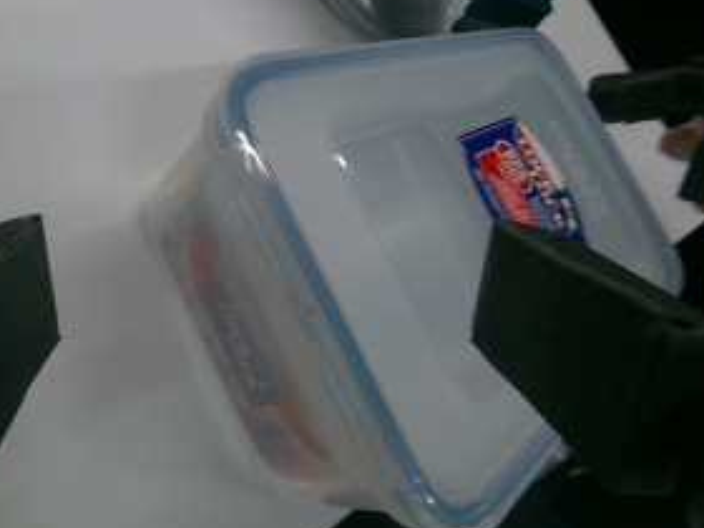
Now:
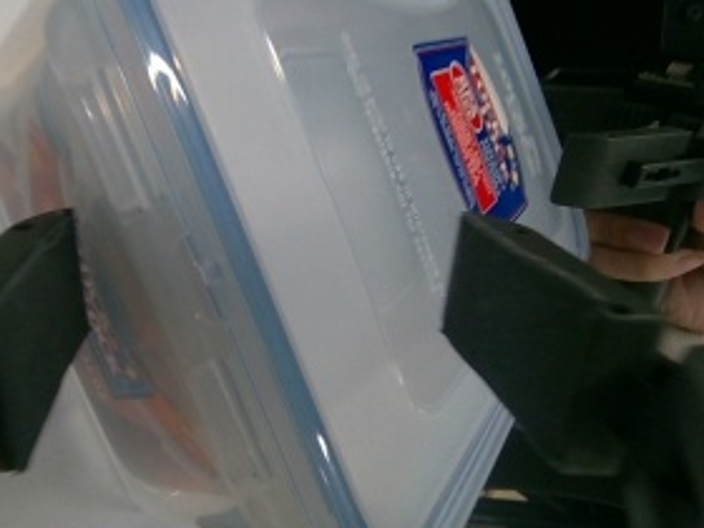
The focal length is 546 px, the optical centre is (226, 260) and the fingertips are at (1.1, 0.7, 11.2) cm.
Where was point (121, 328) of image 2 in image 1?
[257, 354]
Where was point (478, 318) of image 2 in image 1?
[515, 329]
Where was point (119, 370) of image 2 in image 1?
[255, 385]
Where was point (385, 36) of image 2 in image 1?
[433, 135]
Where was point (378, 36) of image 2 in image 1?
[426, 137]
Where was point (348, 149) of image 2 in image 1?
[402, 224]
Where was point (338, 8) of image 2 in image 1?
[391, 125]
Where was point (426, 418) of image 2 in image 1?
[476, 407]
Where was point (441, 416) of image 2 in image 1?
[492, 408]
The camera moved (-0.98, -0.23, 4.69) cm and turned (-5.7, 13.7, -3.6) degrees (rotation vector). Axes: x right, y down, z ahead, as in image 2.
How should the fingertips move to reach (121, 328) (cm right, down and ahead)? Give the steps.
Same point in image 1: (257, 354)
Lens distortion: small
With the camera's turn undone = (257, 354) rotated by (5.7, -13.7, 3.6) degrees = (121, 297)
Parallax in y = 297 - 328 = -31 px
Pixels from centre = 297 - 260 = 37 px
Depth = (focal length * move down - pixels from centre * move ahead) / parallax = (546 * (-0.23) - 37 * 4.69) / (-31) = (-125.58 - 173.53) / (-31) = -299.11 / (-31) = 9.6 cm
Right of the camera = (x - centre x) * depth / focal length = (121 - 226) * 9.6 / 546 = -1.8 cm
Down from the camera = (y - centre y) * depth / focal length = (328 - 260) * 9.6 / 546 = 1.2 cm
From the fingertips = (right, down, depth) - fingertips = (-1.8, 1.2, 9.6) - (1.1, 0.7, 11.2) = (-2.9, 0.5, -1.6) cm
If I closed now, would that point be between the fingertips? maybe
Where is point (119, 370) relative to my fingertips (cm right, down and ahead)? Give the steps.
Same point in image 1: (255, 385)
Lens distortion: small
With the camera's turn undone = (255, 385) rotated by (5.7, -13.7, 3.6) degrees = (118, 328)
Parallax in y = 328 - 370 = -42 px
Pixels from centre = 328 - 260 = 68 px
Depth = (focal length * move down - pixels from centre * move ahead) / parallax = (546 * (-0.23) - 68 * 4.69) / (-42) = (-125.58 - 318.92) / (-42) = -444.5 / (-42) = 10.6 cm
Right of the camera = (x - centre x) * depth / focal length = (119 - 226) * 10.6 / 546 = -2.1 cm
Down from the camera = (y - centre y) * depth / focal length = (370 - 260) * 10.6 / 546 = 2.1 cm
From the fingertips = (right, down, depth) - fingertips = (-2.1, 2.1, 10.6) - (1.1, 0.7, 11.2) = (-3.2, 1.4, -0.6) cm
If I closed now, would that point be between the fingertips? maybe
